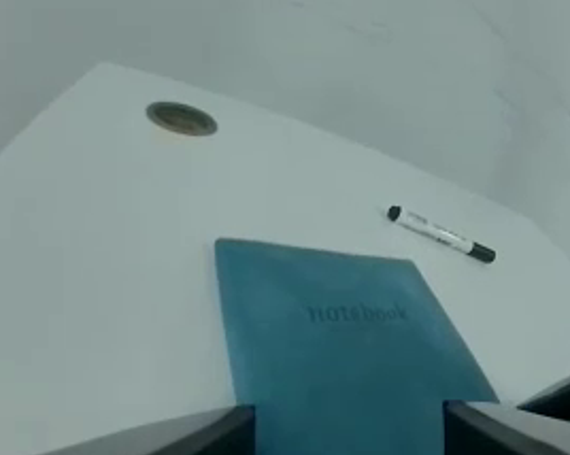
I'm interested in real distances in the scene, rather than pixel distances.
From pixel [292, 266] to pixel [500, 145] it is 81.2 cm.
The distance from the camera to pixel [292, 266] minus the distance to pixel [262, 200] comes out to -6.4 cm.
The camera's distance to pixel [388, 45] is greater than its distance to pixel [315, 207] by 28.1 cm.
